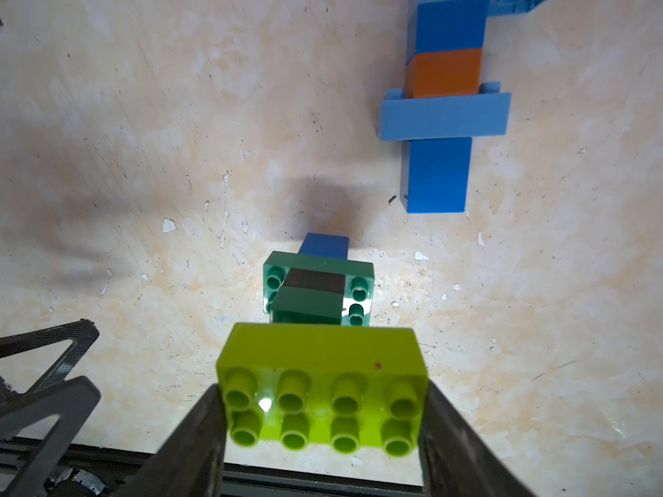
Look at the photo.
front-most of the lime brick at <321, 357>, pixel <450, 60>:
The lime brick at <321, 357>
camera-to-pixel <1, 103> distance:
19.8 centimetres
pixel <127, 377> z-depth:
28.4 centimetres
